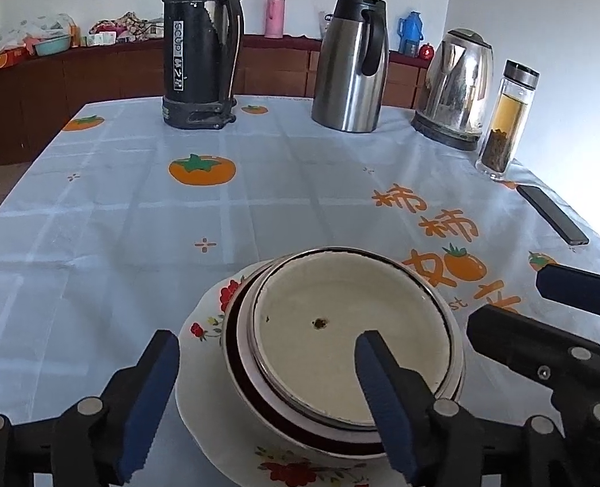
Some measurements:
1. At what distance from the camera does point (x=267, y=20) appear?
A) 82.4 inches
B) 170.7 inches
A) 82.4 inches
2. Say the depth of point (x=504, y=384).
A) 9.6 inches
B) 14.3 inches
A) 9.6 inches
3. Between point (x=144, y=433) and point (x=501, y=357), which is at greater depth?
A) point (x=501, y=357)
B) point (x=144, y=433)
A) point (x=501, y=357)
